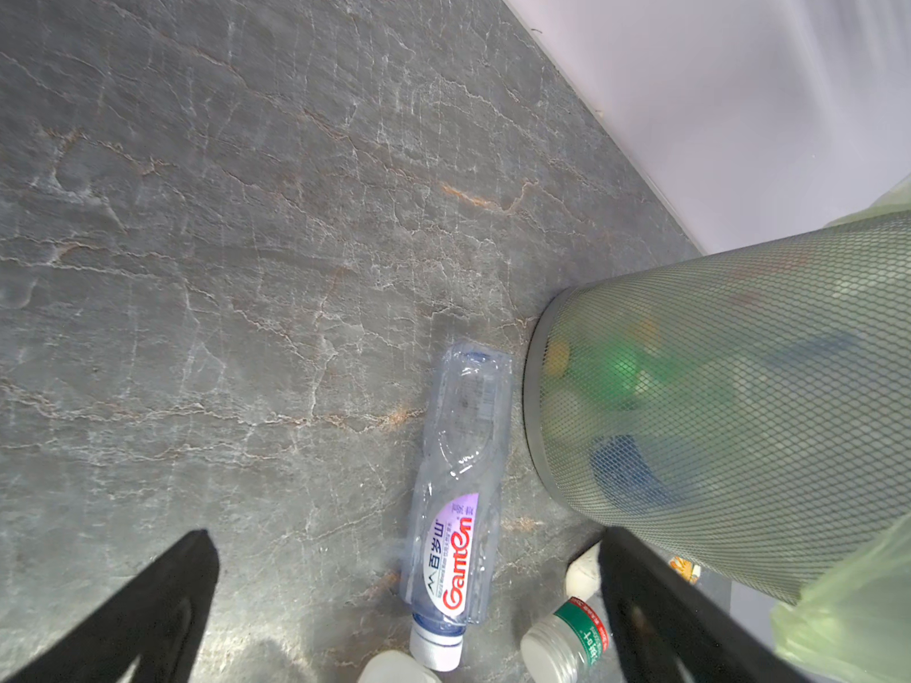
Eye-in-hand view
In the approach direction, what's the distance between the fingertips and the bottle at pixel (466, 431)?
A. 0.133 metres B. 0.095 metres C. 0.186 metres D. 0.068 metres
A
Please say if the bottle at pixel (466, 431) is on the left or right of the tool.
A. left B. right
B
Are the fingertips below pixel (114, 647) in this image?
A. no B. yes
A
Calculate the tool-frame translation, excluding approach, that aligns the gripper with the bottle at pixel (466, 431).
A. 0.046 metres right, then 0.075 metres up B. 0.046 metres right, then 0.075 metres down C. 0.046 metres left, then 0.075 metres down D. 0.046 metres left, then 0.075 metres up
B
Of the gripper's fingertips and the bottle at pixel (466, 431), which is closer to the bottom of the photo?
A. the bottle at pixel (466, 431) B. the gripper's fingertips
B
